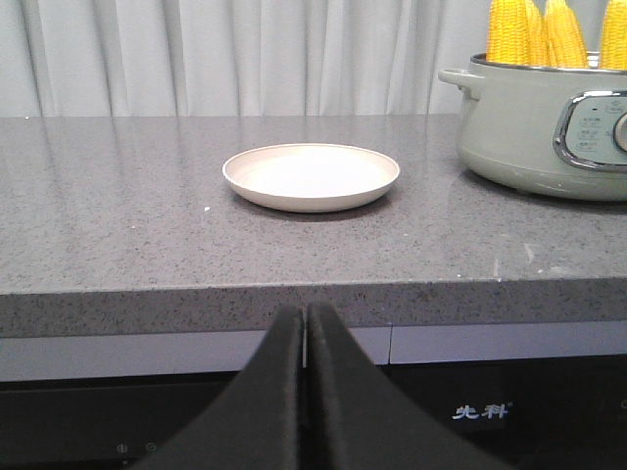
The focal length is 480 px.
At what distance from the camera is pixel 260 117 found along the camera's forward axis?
93.6cm

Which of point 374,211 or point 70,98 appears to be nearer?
point 374,211

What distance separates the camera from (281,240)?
0.432 m

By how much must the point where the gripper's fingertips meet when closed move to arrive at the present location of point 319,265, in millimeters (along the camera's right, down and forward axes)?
(15, 10, 266)

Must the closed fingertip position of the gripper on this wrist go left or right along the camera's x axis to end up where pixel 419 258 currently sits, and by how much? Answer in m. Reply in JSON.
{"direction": "right", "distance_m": 0.098}

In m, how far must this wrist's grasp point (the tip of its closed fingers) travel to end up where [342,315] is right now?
0.261

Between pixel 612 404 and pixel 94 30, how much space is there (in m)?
0.925

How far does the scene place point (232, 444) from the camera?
64 mm

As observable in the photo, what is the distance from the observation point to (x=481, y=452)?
0.061 meters

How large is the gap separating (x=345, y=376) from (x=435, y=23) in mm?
943

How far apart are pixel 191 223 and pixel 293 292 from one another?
15.0cm

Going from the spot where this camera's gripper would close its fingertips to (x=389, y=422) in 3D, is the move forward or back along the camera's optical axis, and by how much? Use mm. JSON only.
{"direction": "back", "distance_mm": 51}

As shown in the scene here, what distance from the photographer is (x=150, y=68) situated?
898mm

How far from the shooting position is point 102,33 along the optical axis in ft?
2.870

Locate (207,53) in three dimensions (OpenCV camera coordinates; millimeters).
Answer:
(-171, -300, 893)

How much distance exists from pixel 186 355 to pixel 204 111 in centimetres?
64.3

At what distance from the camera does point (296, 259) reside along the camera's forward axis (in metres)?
0.398

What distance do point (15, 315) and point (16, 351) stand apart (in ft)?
0.112

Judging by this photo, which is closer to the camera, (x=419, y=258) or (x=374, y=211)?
(x=419, y=258)

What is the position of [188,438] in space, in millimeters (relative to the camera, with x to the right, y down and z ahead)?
(-15, 30, 66)

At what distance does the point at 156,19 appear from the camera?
859 millimetres

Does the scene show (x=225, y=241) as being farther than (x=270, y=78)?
No

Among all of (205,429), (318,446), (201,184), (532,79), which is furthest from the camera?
(201,184)

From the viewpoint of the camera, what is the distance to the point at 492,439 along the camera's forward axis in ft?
1.469

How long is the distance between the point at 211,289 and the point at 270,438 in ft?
1.000

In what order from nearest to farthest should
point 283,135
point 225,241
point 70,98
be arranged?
1. point 225,241
2. point 283,135
3. point 70,98

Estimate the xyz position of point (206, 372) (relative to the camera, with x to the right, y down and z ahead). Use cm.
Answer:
(-7.7, 12.8, 40.0)
